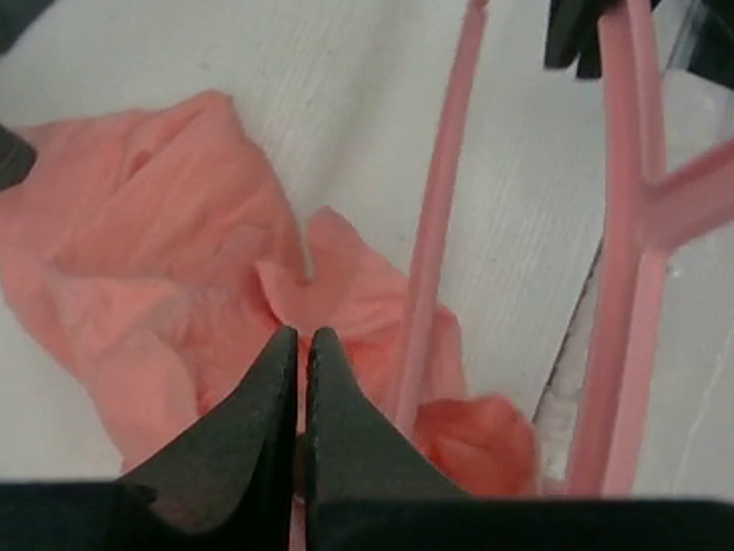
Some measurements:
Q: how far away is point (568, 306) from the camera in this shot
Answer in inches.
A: Roughly 19.0 in.
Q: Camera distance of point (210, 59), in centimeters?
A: It's about 47.8 cm away.
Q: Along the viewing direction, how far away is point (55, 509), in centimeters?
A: I'd estimate 4.0 cm.
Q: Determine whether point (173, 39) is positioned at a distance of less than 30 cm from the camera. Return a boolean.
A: False
